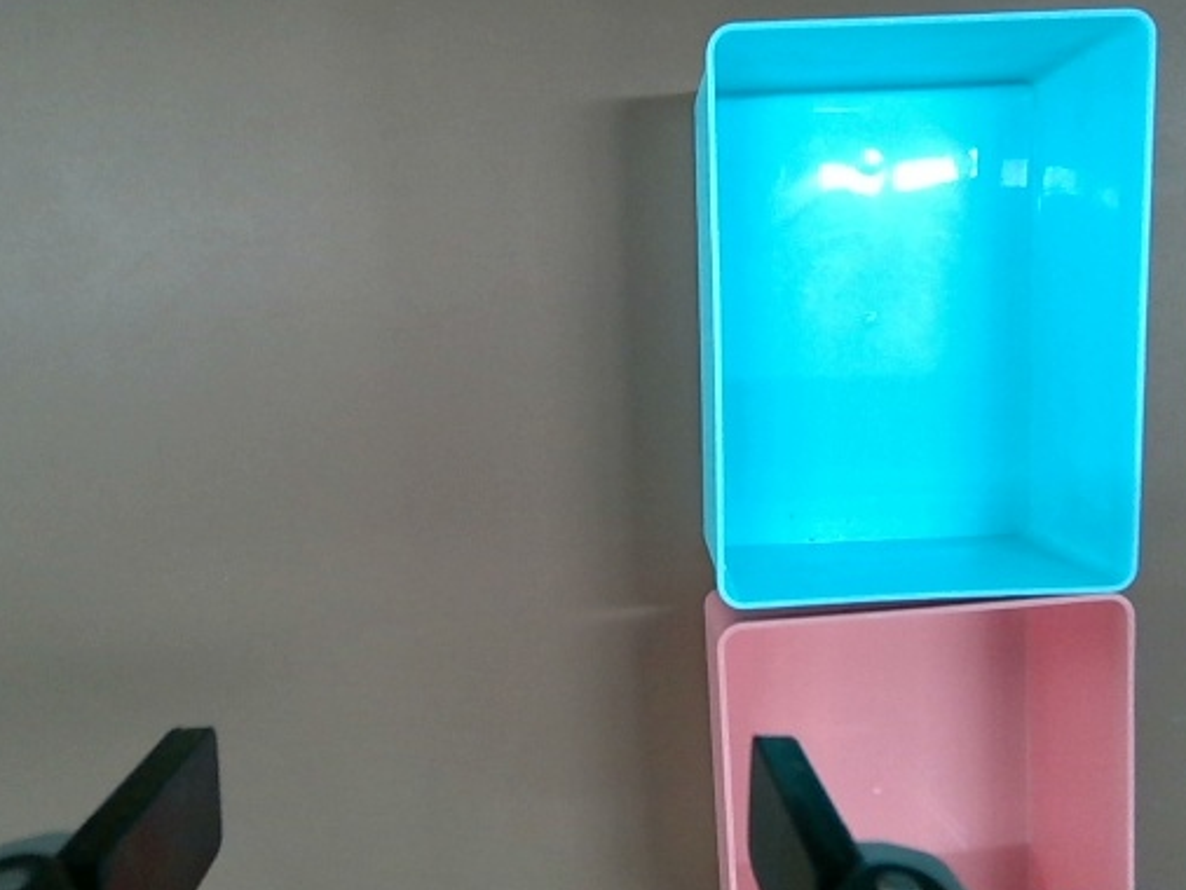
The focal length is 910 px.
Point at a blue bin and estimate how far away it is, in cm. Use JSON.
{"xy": [924, 186], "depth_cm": 58.5}
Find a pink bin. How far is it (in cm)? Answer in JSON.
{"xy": [964, 731], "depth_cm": 62.4}
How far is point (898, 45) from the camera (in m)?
0.505
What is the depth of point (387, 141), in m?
0.581
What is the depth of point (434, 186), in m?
0.584
